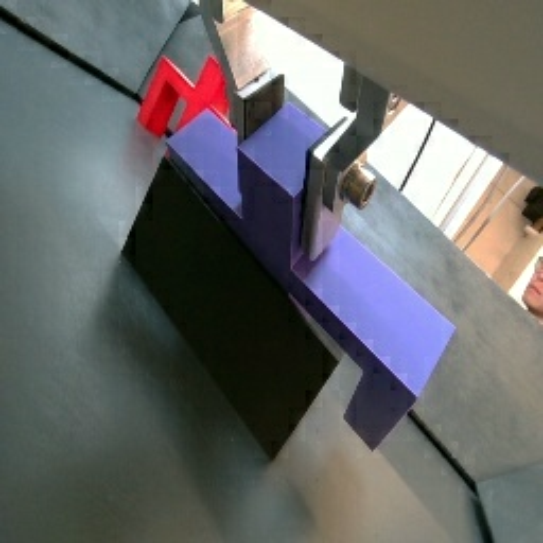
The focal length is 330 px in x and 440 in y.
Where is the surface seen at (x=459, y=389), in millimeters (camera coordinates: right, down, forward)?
(212, 95, 360)

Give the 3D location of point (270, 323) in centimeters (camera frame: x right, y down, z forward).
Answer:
(0.2, 1.7, 15.5)

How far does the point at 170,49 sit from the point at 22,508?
0.552m

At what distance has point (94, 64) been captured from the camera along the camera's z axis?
0.408 m

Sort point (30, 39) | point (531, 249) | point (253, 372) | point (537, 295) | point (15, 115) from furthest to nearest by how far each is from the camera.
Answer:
point (531, 249), point (537, 295), point (30, 39), point (15, 115), point (253, 372)

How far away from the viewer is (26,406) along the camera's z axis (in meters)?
0.097

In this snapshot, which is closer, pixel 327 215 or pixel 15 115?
pixel 327 215

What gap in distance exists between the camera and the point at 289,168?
0.417 feet

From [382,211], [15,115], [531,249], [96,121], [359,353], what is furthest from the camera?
[531,249]

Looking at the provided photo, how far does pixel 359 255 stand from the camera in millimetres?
151

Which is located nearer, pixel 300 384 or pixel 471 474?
pixel 300 384

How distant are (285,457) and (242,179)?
4.03 inches

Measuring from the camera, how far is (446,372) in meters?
0.366

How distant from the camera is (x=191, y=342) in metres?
0.172

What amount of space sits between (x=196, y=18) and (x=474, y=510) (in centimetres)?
63.8

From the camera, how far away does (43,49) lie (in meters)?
0.349

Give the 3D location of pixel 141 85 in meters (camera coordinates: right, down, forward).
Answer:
(-0.181, -0.206, 0.482)

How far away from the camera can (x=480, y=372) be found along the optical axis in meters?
0.370

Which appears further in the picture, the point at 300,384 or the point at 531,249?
the point at 531,249

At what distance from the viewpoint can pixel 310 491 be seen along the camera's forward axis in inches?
6.26

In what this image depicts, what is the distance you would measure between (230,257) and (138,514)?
0.090 meters

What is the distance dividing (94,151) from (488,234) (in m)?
4.373

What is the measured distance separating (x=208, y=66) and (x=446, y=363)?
36.5 centimetres
